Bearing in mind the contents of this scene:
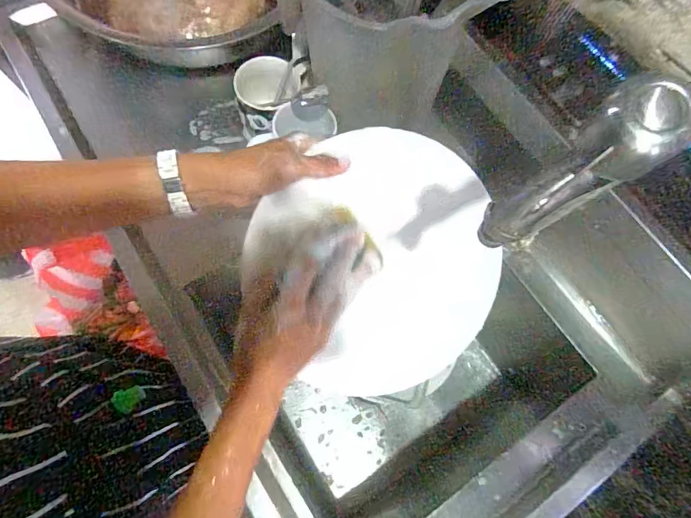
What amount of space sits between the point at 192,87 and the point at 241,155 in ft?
1.41

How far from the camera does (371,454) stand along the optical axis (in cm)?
73.0

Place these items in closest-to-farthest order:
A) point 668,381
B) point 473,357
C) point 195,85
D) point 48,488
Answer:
point 48,488 → point 668,381 → point 195,85 → point 473,357

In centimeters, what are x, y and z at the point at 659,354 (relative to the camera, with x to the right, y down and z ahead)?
(39.4, 12.0, 54.1)

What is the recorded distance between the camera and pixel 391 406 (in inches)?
29.81

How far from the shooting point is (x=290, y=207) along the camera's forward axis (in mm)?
391

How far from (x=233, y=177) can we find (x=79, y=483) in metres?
0.28

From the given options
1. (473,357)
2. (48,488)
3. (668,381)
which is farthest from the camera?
(473,357)

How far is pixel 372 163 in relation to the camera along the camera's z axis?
408 millimetres

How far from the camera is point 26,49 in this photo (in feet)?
2.17

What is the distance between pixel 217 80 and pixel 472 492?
69.1 cm

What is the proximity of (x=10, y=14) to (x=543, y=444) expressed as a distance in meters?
0.96

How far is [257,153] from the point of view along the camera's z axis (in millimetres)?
356

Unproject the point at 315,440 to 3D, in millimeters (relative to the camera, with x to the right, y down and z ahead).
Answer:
(-52, 308, 731)

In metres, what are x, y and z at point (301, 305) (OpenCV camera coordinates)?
(-0.038, 0.041, 0.377)

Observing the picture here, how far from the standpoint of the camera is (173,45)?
54.0 centimetres

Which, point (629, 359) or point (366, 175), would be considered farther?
point (629, 359)

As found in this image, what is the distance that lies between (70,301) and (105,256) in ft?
0.45

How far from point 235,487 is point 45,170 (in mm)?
287

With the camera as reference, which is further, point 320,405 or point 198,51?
point 320,405

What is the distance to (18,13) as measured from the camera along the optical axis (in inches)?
25.80

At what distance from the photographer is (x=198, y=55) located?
1.899 ft
